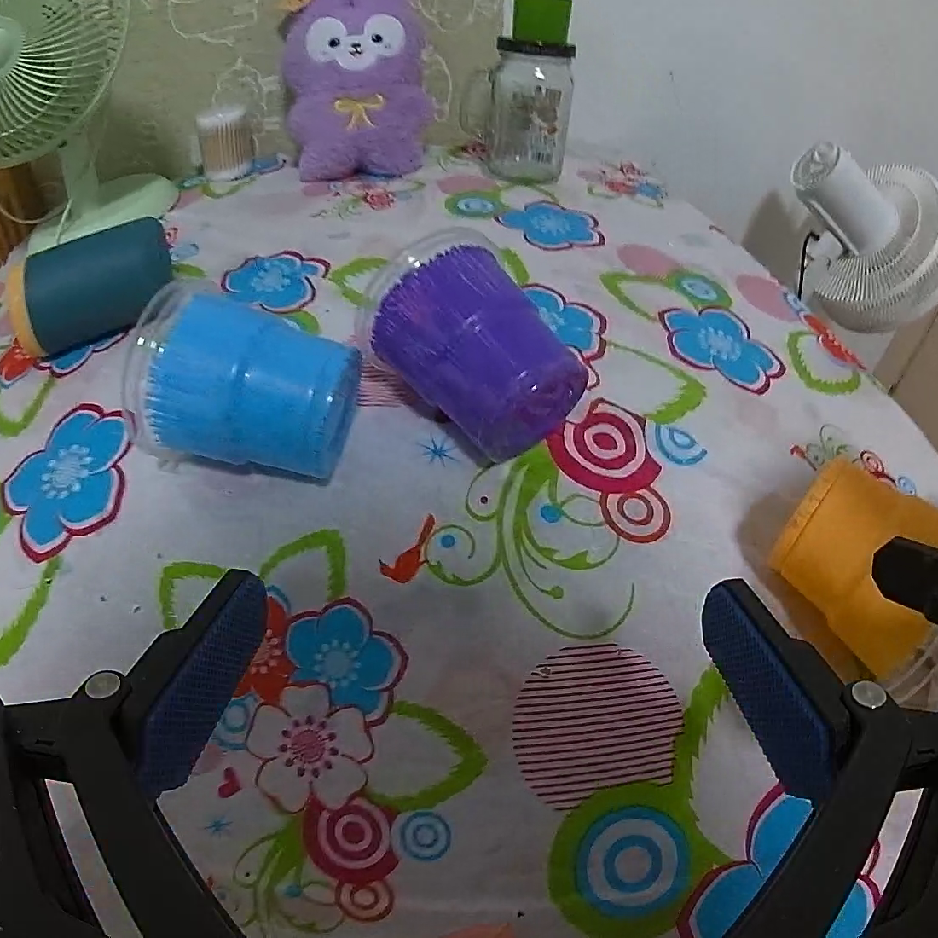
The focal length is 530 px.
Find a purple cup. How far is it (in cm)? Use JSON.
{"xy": [445, 316], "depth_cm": 19.8}
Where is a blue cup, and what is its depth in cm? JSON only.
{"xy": [222, 381], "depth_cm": 16.9}
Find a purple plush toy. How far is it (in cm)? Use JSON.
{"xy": [350, 58], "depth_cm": 38.0}
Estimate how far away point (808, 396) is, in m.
0.272
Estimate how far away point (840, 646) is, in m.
0.163
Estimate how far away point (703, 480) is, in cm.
22.2
